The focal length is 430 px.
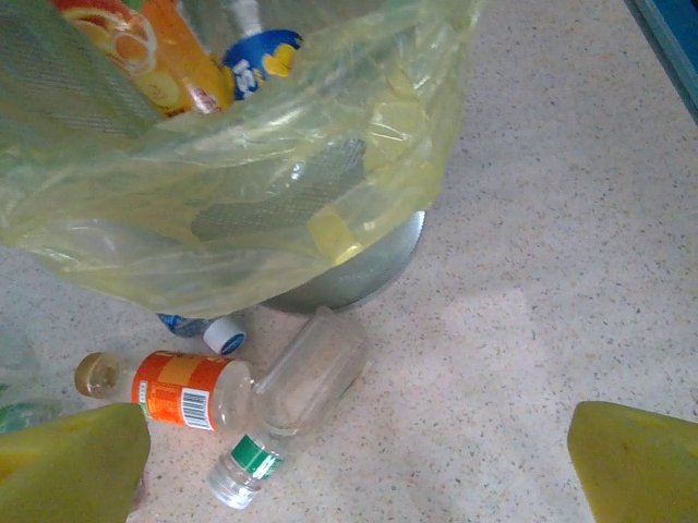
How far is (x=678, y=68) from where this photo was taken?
431 millimetres

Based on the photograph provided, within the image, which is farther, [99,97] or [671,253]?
[671,253]

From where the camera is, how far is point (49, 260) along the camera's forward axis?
16.3 cm

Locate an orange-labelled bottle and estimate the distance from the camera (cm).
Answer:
[181, 390], 32.9 cm

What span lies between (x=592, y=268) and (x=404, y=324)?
170 mm

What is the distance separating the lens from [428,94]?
5.64 inches

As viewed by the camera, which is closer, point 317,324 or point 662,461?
point 662,461

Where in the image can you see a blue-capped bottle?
[213, 329]

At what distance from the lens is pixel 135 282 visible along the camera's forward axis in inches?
6.83

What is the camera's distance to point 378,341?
37.5 centimetres

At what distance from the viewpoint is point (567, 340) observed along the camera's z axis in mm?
350

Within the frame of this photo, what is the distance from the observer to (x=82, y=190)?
0.134 meters

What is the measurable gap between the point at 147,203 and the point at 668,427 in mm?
149

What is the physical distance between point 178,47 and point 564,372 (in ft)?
1.197

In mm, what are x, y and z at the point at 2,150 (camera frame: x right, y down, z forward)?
(-116, -38, 141)

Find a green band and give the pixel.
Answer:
(256, 458)

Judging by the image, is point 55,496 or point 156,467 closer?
point 55,496

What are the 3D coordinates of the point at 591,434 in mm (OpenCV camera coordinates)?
(49, 34, 85)

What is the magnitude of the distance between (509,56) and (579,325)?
0.300 m

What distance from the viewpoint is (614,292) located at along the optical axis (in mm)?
357
